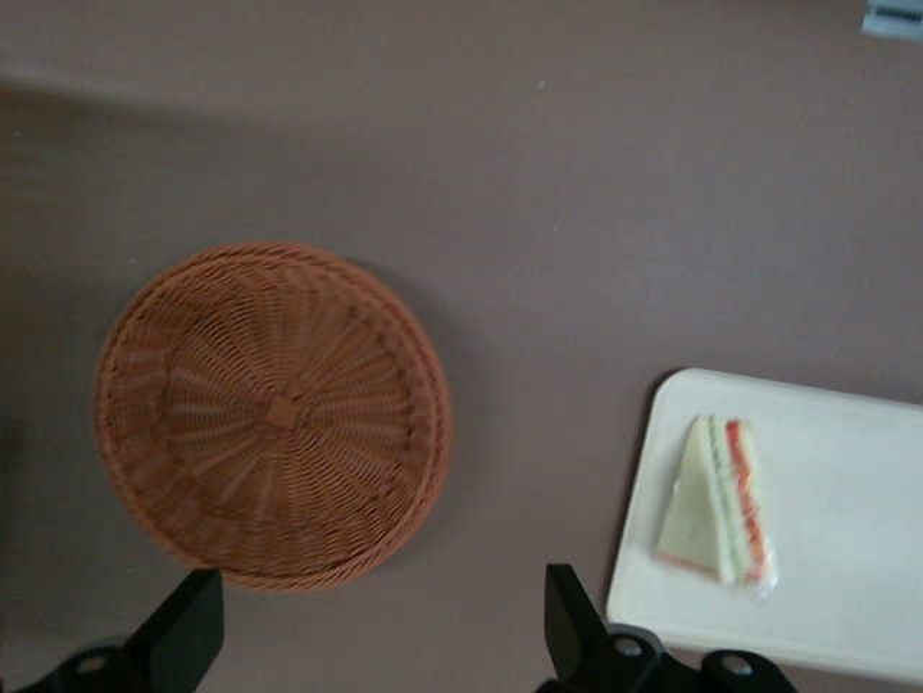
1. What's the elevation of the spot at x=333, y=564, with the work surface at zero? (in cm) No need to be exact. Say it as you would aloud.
Five centimetres.
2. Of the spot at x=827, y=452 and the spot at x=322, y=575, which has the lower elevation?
The spot at x=827, y=452.
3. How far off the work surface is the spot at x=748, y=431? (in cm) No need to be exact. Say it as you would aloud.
Zero centimetres.
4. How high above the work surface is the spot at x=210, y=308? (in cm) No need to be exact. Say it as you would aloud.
Two centimetres.
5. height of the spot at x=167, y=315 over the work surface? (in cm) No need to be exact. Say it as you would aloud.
Four centimetres.
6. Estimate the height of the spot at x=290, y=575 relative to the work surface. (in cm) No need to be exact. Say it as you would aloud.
Five centimetres.
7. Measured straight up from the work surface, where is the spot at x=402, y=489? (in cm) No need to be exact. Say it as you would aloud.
Three centimetres.
